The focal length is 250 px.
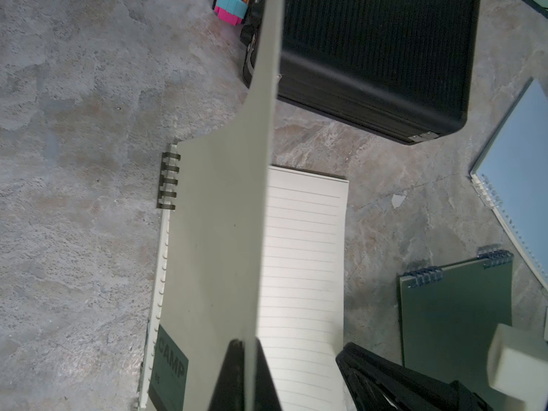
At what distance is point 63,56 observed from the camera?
0.177 metres

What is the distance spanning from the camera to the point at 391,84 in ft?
0.717

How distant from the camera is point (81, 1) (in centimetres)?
18.3

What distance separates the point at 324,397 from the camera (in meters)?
0.263

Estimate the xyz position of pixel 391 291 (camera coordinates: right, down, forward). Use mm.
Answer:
(131, 92, 300)

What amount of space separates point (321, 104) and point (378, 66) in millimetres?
50

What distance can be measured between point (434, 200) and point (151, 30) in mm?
350

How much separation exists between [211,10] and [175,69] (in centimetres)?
6.4

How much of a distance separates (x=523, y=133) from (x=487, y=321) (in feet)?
0.799

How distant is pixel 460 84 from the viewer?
248 mm

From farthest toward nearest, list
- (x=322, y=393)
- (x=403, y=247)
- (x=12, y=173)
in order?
(x=403, y=247), (x=322, y=393), (x=12, y=173)

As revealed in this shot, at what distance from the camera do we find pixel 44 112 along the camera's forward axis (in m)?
0.171

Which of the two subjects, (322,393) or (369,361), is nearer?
(369,361)

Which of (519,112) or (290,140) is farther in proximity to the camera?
(519,112)

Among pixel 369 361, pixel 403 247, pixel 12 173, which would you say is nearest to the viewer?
pixel 12 173

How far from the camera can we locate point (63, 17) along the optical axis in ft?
0.584

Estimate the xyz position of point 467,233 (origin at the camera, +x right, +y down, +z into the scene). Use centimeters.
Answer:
(24.2, 3.4, 34.7)

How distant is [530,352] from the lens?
6.24 inches

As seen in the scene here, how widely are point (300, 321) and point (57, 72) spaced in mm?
295

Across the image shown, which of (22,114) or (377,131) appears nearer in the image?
(22,114)

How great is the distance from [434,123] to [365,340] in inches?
8.55

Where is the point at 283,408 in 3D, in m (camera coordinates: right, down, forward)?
(0.008, 0.186, 0.245)

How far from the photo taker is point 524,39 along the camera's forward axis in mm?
394
